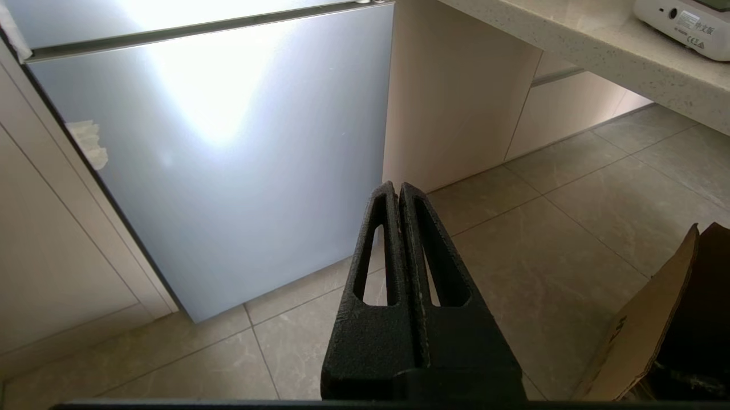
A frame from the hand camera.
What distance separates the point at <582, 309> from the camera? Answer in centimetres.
About 113.1 centimetres.
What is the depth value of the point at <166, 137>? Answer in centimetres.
68.1 centimetres.
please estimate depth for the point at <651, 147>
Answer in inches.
Approximately 66.3 inches.
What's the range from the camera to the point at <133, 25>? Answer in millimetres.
Its depth is about 558 millimetres.
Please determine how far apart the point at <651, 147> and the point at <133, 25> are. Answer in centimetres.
The distance is about 201.0 centimetres.
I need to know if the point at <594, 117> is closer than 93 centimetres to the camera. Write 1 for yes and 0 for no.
0
